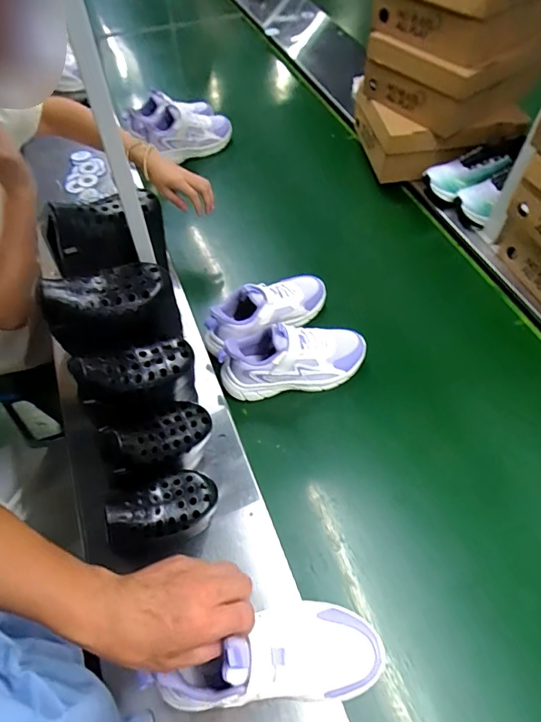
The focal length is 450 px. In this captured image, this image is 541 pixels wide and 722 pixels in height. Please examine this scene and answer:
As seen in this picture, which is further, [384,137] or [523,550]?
[384,137]

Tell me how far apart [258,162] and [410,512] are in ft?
2.762

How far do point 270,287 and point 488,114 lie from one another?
0.583 meters

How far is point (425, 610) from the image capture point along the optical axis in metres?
0.580

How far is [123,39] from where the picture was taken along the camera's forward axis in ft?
5.050

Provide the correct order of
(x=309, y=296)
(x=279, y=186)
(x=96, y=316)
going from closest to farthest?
(x=96, y=316) < (x=309, y=296) < (x=279, y=186)

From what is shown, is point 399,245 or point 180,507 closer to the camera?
point 180,507

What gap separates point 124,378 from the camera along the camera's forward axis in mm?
499

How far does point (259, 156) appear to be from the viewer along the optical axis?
42.14 inches

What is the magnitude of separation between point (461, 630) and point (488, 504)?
175 mm

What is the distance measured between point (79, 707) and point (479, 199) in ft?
3.153

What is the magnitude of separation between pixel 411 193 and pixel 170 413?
0.767 m

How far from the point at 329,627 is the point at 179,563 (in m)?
0.195

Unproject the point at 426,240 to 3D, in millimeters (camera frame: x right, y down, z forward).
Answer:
(353, -271, 1010)

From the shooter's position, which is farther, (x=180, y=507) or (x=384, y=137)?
(x=384, y=137)

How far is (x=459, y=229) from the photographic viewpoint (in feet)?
3.096

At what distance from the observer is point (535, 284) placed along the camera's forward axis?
0.801m

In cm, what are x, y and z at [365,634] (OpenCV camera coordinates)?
(10.2, 29.5, 48.3)

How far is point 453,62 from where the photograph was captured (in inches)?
31.83

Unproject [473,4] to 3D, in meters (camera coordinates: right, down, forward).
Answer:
(0.330, -0.579, 0.728)

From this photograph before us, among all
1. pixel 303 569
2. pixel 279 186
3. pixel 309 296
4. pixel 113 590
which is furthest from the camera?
pixel 279 186

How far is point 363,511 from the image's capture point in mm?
648

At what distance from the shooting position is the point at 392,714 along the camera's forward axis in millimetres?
501
